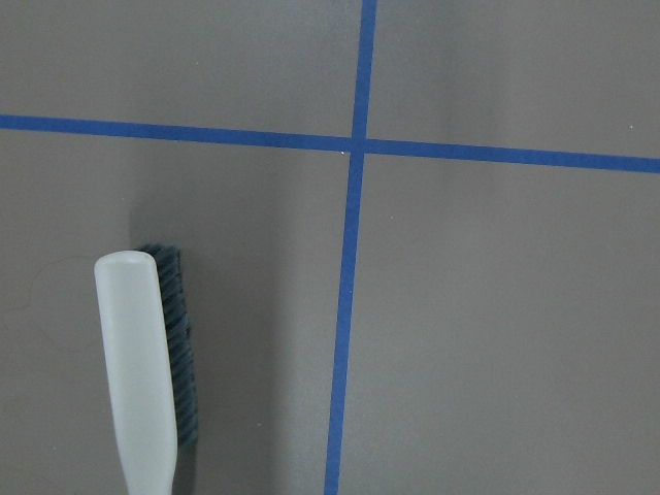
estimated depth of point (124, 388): 0.291 m
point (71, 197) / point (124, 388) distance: 0.143 m
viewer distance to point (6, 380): 0.348 m
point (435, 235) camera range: 0.335 m
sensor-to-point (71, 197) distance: 0.339 m
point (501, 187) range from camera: 0.332 m
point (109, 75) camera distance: 0.334 m
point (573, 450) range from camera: 0.340 m
